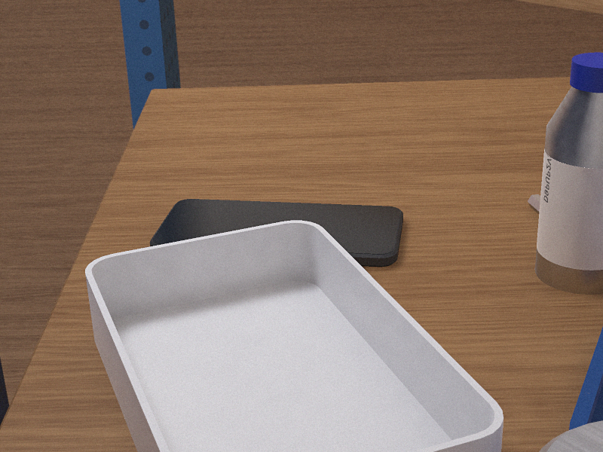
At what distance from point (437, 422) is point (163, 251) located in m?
0.174

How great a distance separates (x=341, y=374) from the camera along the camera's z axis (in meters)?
0.470

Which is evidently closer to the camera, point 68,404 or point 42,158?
point 68,404

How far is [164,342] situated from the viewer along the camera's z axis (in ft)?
1.642

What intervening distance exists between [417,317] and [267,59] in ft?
9.539

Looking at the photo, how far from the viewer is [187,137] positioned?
78.7cm

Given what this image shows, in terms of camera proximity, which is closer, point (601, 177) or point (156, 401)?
point (156, 401)

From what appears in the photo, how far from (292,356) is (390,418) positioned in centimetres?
6.8

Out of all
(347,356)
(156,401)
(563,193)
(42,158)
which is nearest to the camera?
(156,401)

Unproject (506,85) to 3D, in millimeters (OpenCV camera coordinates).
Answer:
(185, -127, 887)

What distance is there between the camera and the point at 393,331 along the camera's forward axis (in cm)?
46.0

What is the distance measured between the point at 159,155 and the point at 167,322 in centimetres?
25.8

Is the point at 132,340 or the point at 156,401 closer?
the point at 156,401

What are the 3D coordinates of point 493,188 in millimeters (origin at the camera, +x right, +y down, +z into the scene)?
(132, -26, 675)

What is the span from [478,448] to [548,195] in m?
0.205

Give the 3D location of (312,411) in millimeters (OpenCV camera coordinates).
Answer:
(5, 84, 443)

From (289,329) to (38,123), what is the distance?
244.6 cm

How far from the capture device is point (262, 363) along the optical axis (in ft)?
1.576

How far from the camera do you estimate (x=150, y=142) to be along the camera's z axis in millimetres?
780

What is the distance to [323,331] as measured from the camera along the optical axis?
0.506 meters

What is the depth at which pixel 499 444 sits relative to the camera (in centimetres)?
37.5

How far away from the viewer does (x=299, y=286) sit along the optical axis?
21.65 inches

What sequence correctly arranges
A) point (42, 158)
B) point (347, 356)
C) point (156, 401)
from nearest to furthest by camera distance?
point (156, 401) → point (347, 356) → point (42, 158)
